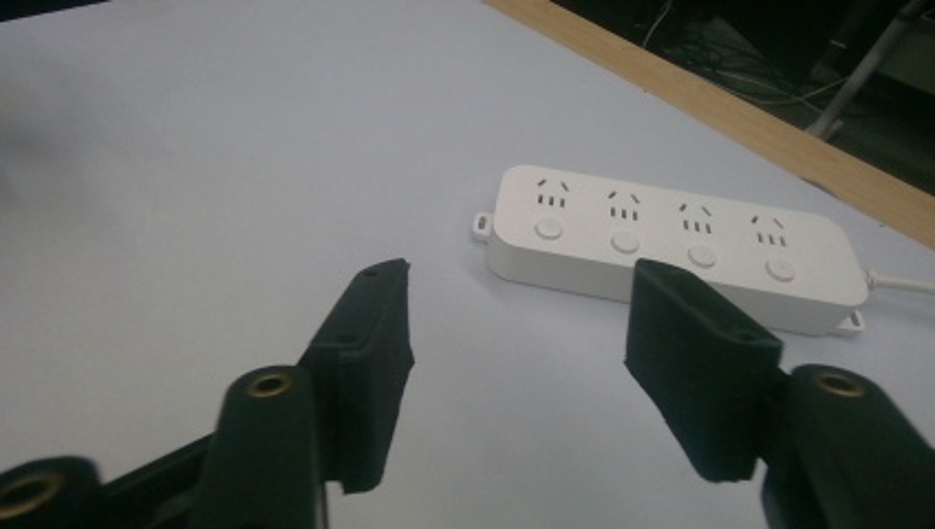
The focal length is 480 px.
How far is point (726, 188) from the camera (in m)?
0.337
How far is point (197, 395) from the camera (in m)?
0.223
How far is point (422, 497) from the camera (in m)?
0.204
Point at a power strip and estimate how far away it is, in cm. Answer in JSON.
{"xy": [572, 228], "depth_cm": 26.1}
